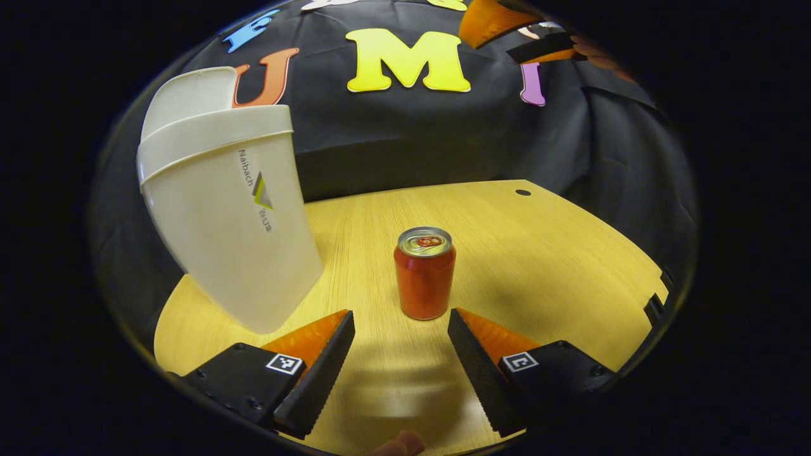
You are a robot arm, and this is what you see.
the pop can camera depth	17.6 cm
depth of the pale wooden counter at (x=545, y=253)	32.1 cm
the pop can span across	5.4 cm
